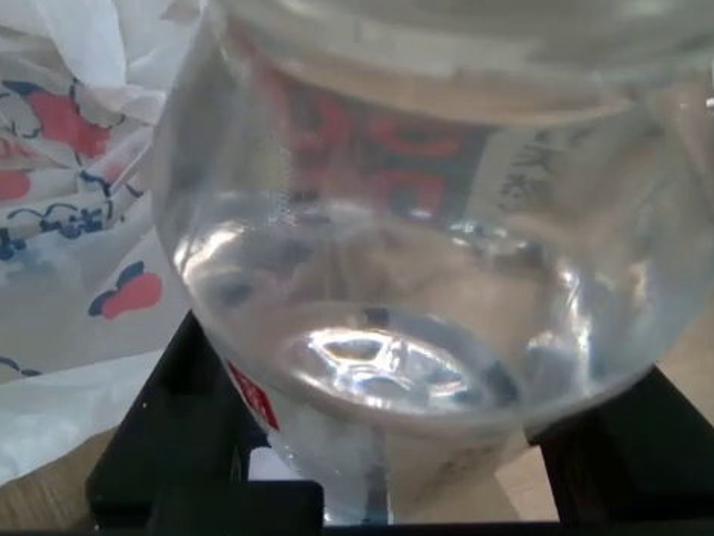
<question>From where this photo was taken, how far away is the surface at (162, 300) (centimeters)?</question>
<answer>19.9 cm</answer>
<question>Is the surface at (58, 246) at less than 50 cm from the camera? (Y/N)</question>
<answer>Y</answer>
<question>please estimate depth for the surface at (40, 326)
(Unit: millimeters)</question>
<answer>182 mm</answer>
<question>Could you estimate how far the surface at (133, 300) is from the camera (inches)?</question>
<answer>7.8 in</answer>
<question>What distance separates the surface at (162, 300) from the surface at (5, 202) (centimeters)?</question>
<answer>8.2 cm</answer>
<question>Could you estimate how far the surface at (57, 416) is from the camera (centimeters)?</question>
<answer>13.5 cm</answer>
